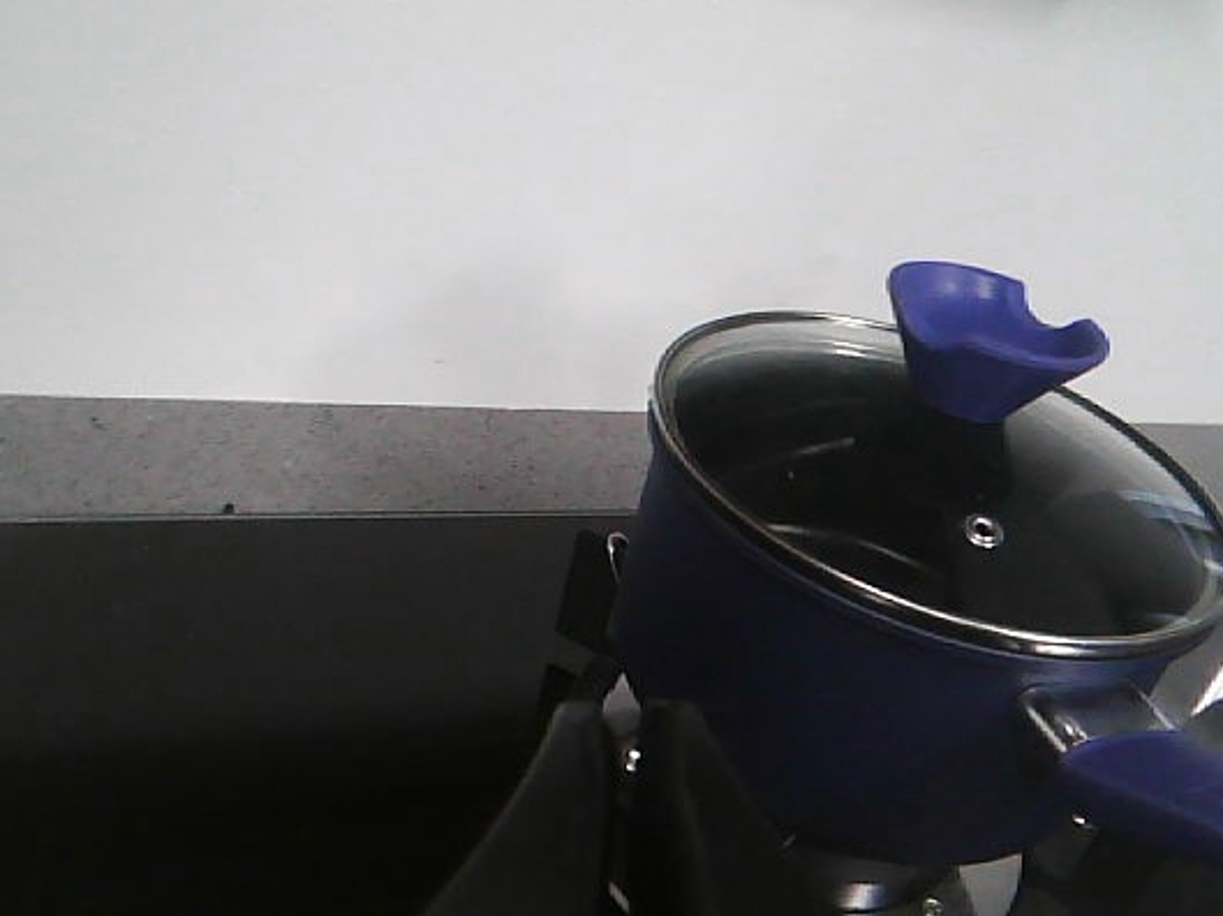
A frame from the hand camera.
Which image half, left or right, should the arm drop a lid in so it shares a side with the blue dished knob?
=> right
Would the centre of the photo get closer to the pot at 902,648 if the pot at 902,648 were nudged slightly rightward?
=> no
Would nudging the camera rightward bring the blue dished knob closer to the middle of the view?
=> yes
